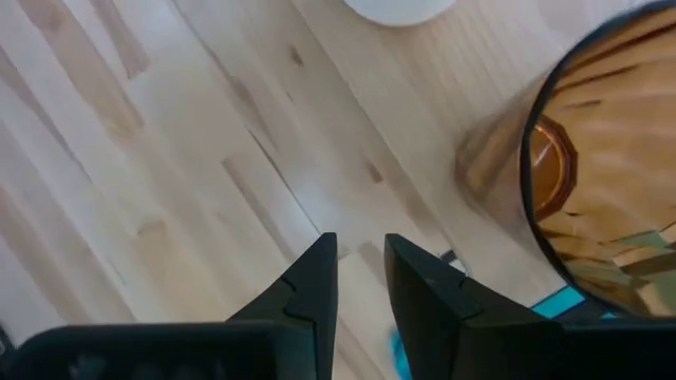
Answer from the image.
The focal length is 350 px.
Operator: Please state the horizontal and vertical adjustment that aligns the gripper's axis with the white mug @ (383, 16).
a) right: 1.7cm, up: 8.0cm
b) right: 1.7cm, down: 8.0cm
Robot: a
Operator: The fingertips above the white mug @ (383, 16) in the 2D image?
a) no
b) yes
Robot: a
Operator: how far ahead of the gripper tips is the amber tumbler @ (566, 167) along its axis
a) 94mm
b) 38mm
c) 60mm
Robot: a
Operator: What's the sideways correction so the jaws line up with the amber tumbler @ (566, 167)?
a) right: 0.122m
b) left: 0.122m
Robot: a
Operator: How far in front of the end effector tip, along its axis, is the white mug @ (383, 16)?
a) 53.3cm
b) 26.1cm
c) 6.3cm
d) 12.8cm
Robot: d
